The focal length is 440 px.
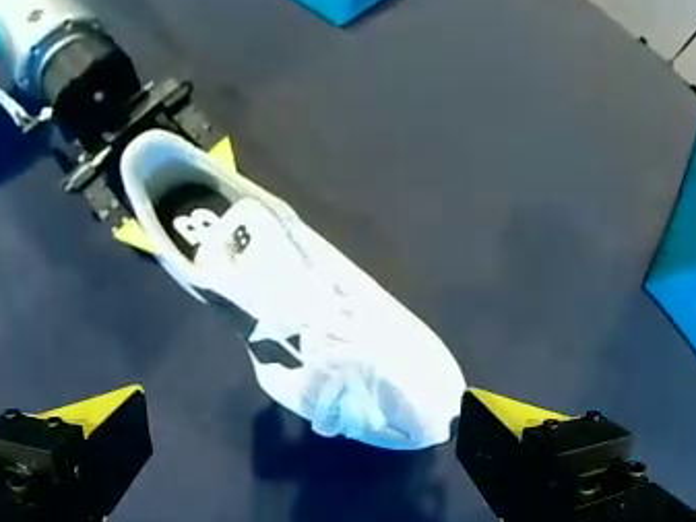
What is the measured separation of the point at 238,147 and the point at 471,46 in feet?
0.899

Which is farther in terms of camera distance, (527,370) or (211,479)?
(527,370)

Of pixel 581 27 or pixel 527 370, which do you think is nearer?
pixel 527 370

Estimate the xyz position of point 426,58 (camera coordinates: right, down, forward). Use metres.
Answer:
(0.085, -0.207, 0.410)

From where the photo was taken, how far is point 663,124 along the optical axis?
1.374 feet

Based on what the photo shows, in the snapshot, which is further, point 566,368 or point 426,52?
point 426,52

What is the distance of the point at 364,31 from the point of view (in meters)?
0.415

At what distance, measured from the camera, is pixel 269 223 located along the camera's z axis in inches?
9.81

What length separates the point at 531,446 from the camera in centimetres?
8.2

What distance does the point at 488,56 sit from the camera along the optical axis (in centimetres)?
41.8

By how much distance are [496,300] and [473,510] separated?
0.588 ft

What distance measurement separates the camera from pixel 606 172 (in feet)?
1.286

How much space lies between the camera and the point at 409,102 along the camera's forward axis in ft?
1.295

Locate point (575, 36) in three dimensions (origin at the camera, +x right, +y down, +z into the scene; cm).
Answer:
(29.5, -27.5, 44.2)

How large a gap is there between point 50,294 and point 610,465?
410mm

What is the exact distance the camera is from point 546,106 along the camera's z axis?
407mm

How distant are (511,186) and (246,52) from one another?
29.2cm

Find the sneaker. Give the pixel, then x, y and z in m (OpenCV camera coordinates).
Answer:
(277, 289), at (-0.041, 0.017, 0.252)
